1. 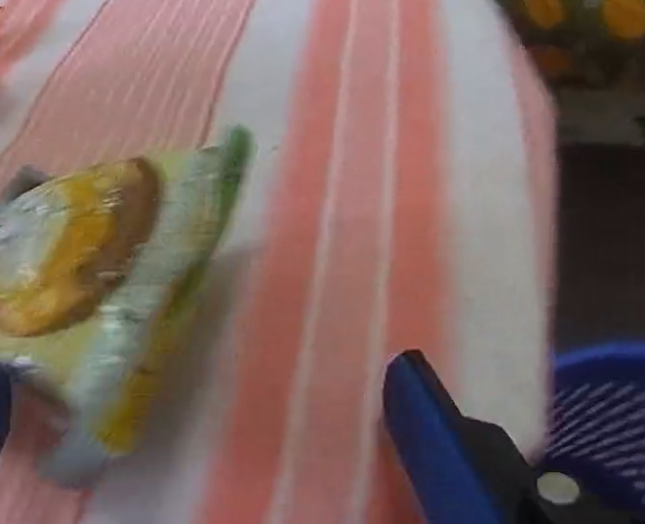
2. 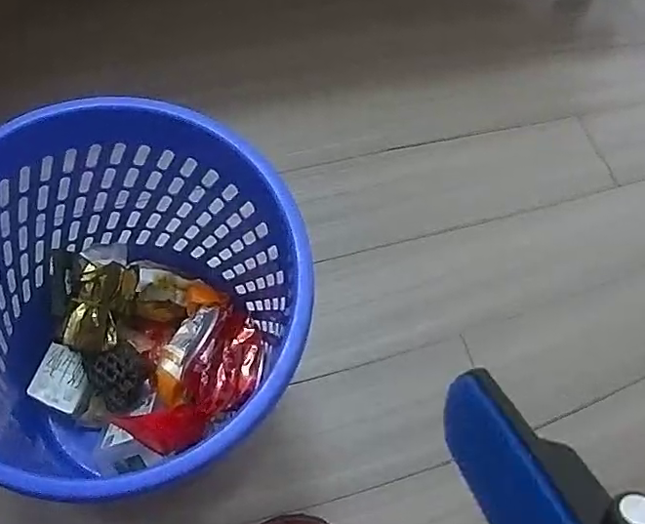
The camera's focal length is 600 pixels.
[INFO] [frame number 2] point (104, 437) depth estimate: 17.4 inches
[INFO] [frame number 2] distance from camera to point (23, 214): 15.9 inches
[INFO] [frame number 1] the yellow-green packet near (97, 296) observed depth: 4.5 inches
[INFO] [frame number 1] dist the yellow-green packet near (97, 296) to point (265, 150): 3.6 inches
